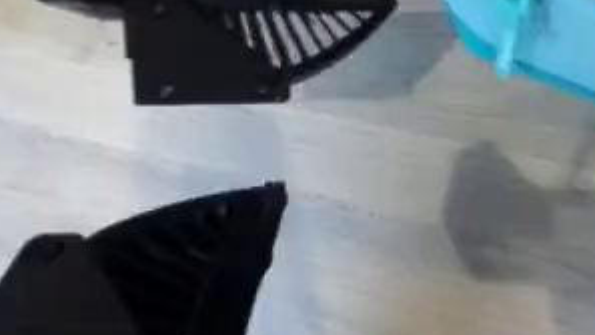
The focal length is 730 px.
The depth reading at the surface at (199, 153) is 45.0 cm.
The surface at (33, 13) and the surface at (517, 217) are 34.0 cm apart.
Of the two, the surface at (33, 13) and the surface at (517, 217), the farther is the surface at (33, 13).
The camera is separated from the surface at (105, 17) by 30.7 cm.
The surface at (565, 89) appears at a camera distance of 32.3 cm.
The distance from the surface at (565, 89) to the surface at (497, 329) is 12.7 cm.
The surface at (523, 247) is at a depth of 35.3 cm.
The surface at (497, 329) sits 36.3 cm from the camera.
